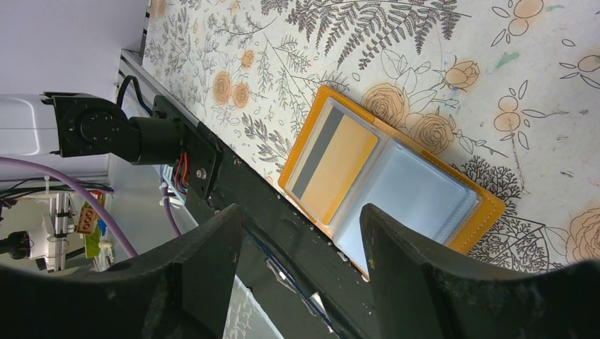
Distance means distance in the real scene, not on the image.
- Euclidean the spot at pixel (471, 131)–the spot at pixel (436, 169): 3.1 cm
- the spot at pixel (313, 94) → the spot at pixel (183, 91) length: 24.4 cm
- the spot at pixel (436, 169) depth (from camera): 18.8 cm
